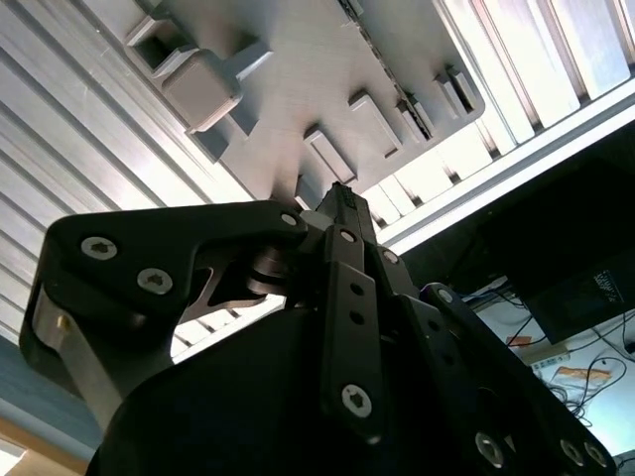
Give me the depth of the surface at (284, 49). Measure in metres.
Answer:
0.300 m
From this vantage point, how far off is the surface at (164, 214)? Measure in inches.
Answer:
3.9 in
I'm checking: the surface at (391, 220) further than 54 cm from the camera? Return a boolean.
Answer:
false
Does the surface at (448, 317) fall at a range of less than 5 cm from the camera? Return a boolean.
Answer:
false
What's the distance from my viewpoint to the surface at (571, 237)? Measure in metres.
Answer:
1.047 m
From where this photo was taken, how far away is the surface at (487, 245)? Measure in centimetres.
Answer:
126.9 cm
